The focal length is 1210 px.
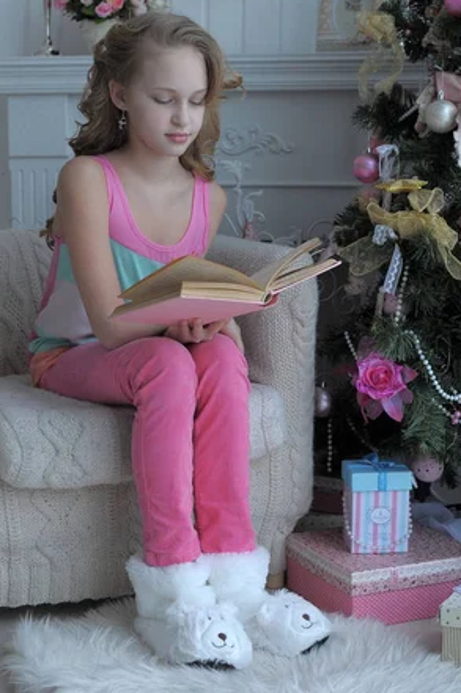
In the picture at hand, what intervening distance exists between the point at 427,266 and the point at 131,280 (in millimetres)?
552

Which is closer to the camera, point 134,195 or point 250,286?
point 250,286

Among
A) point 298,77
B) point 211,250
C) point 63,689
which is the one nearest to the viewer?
point 63,689

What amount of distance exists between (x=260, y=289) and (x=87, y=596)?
0.70 m

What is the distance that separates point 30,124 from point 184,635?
168cm

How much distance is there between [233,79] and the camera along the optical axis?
245 cm

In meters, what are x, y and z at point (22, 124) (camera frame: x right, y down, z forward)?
(-0.53, -0.57, 3.12)

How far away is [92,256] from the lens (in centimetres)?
209

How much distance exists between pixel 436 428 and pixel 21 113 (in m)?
1.44

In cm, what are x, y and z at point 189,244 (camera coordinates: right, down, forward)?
(-8, -20, 232)

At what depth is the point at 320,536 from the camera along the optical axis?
2309mm

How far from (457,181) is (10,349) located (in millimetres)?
968

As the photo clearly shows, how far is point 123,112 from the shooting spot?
233 centimetres

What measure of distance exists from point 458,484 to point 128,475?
1.02 m

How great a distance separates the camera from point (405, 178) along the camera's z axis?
92.8 inches

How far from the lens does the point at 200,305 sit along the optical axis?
183 centimetres

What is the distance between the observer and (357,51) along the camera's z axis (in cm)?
292

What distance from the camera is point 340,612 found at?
2.14 m

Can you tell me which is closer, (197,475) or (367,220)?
(197,475)

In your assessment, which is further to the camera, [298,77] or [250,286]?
[298,77]

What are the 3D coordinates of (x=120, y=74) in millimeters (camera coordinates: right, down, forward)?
(-204, -504, 2236)

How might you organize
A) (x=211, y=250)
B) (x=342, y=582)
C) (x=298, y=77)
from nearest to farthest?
(x=342, y=582) → (x=211, y=250) → (x=298, y=77)

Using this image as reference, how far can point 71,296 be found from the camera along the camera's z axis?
2.28m
